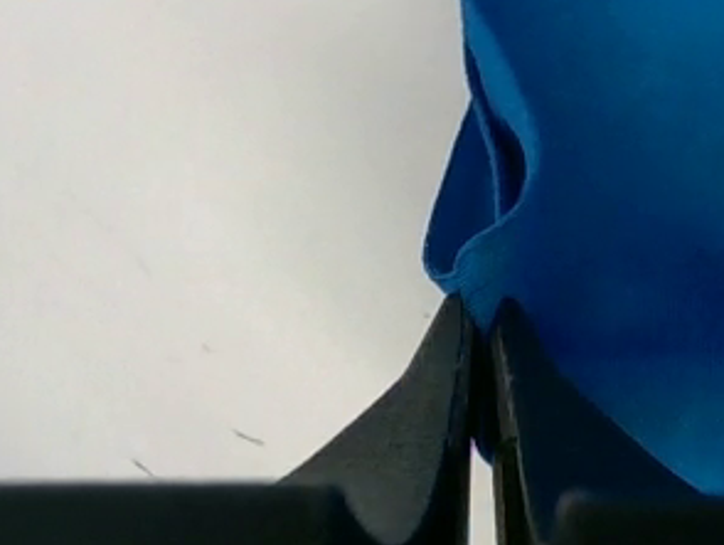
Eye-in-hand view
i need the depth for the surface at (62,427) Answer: Its depth is about 347 mm.
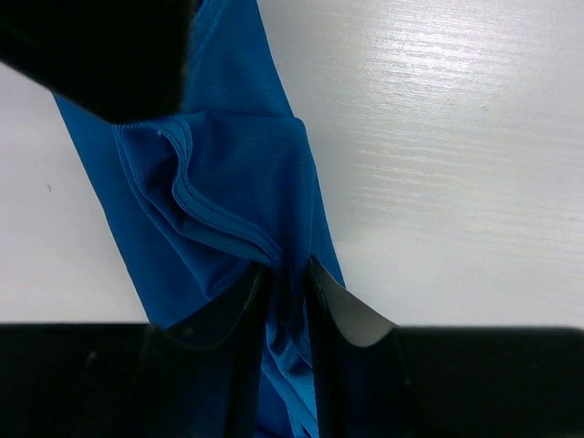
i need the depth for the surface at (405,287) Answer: Its depth is about 174 mm.
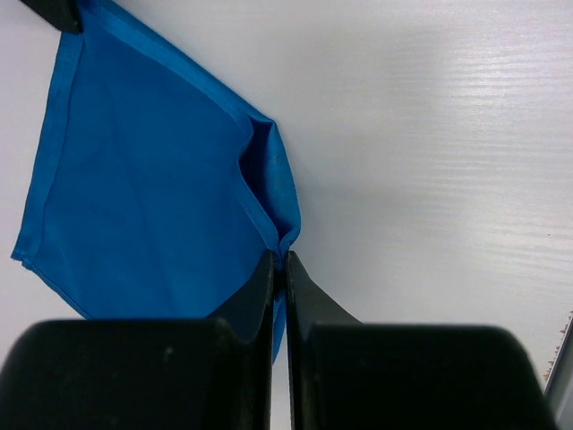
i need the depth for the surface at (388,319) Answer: Its depth is about 217 mm.
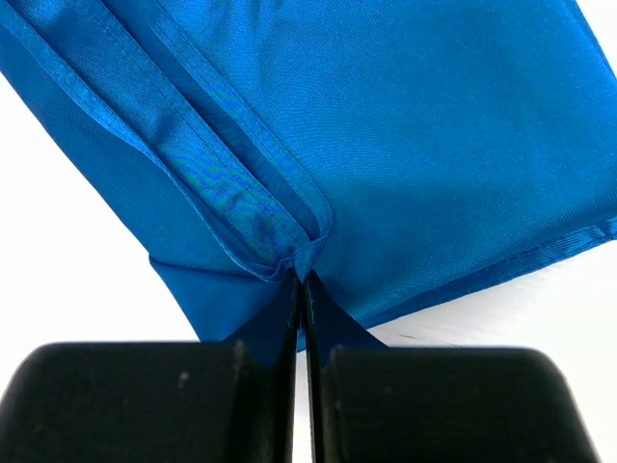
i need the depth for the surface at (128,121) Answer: Its depth is about 146 mm.
